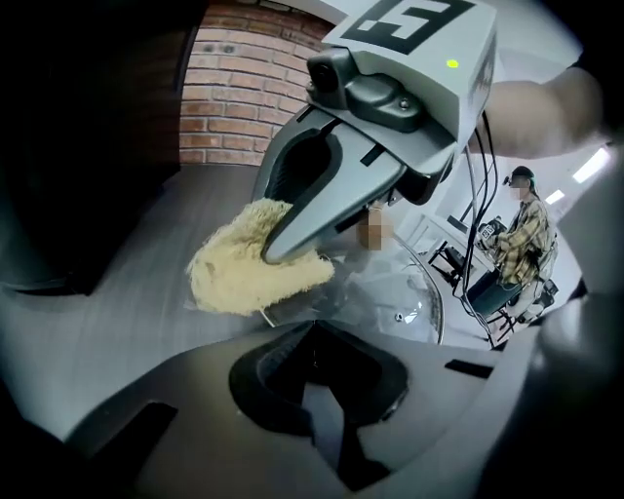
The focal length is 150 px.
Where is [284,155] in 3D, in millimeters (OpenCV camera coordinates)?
(-23, -76, 107)

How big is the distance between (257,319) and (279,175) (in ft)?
0.407

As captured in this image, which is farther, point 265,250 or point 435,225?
point 435,225

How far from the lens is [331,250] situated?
0.224 meters

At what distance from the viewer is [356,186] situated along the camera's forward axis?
8.6cm

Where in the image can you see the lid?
[414, 302]

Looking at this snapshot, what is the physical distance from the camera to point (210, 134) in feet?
1.273

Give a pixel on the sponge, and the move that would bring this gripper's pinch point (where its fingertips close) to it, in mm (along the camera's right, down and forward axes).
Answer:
[244, 273], offset (-56, -36, -14)

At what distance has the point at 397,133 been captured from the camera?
0.071 meters

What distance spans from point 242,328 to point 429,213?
135.4cm

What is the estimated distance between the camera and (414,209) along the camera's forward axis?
0.866 metres

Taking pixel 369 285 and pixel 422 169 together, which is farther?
pixel 369 285

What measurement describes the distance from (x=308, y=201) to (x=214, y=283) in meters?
0.085

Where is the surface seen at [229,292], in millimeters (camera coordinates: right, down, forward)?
(-57, 30, 90)

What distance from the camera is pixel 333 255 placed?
8.47 inches

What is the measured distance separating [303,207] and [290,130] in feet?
0.247

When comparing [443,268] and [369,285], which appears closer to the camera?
[369,285]

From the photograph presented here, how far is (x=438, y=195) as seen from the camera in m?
0.868

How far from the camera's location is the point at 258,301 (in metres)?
0.097
